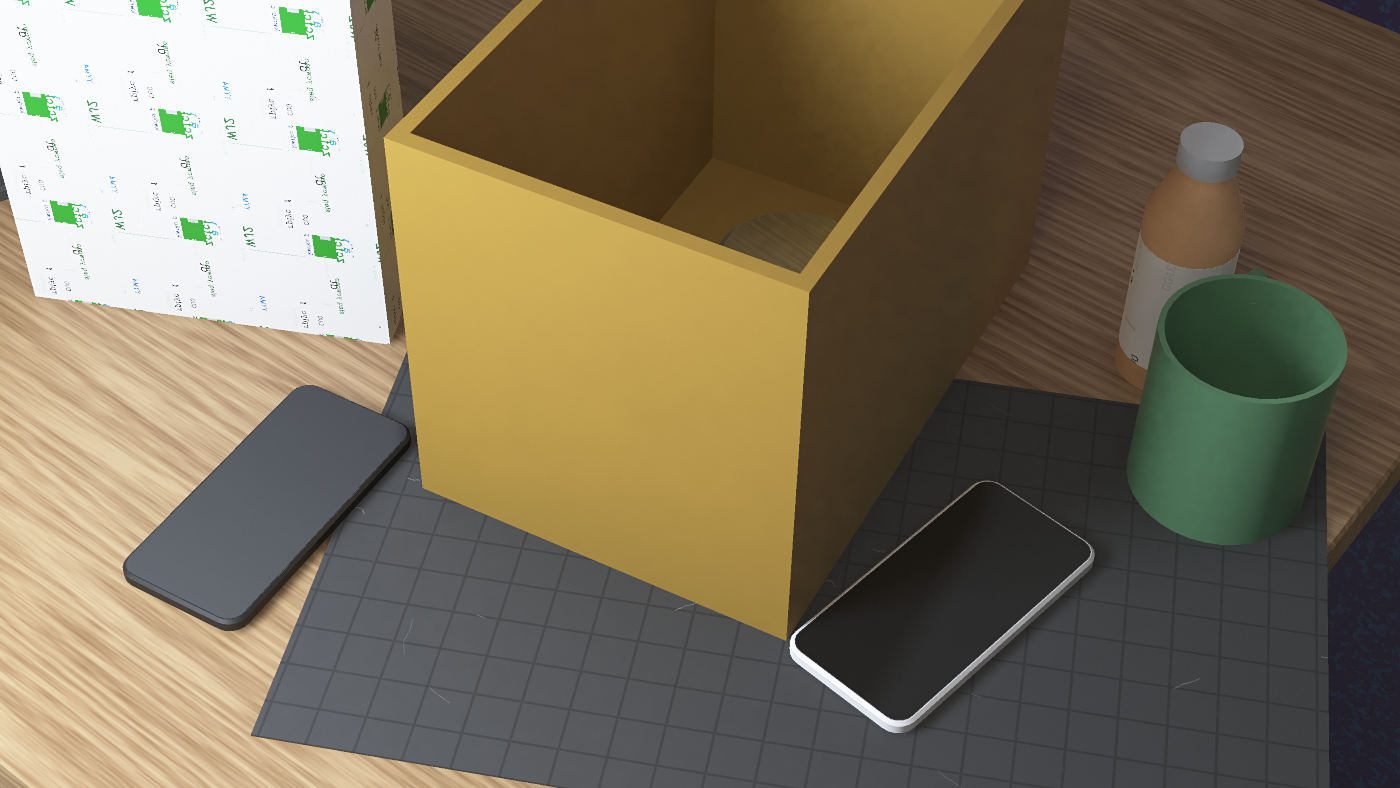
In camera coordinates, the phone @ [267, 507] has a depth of 107.6 cm.
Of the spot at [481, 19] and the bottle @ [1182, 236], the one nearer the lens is the bottle @ [1182, 236].
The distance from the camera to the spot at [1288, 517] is 108.1 cm.
